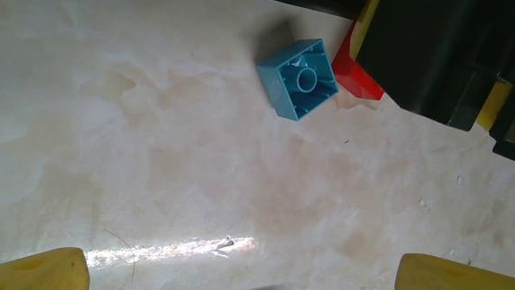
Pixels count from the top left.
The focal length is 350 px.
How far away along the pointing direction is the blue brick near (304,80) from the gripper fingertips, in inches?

approx. 4.5 in

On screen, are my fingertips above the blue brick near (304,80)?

no

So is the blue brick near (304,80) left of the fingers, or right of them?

right

